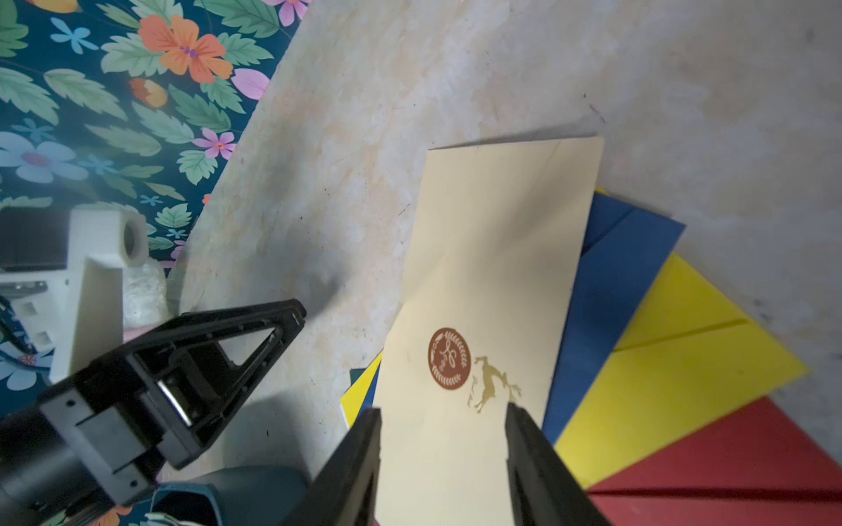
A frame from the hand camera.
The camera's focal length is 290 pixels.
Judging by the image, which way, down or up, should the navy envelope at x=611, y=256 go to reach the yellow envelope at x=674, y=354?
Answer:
down
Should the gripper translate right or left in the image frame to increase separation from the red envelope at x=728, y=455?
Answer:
left
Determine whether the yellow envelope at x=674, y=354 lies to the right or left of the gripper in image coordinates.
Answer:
right
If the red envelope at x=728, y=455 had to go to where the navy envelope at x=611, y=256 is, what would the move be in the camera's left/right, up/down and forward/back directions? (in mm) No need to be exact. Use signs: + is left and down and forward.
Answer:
23, -62, 27
